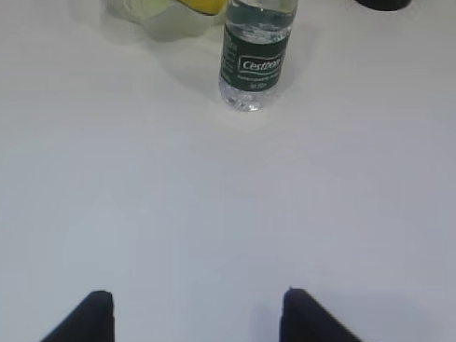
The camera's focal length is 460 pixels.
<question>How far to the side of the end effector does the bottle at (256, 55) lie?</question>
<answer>Right by 56 mm.</answer>
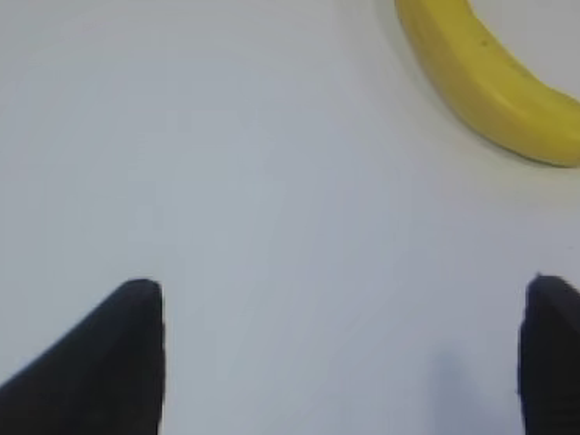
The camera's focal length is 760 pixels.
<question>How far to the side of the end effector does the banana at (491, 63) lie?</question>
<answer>Right by 79 mm.</answer>
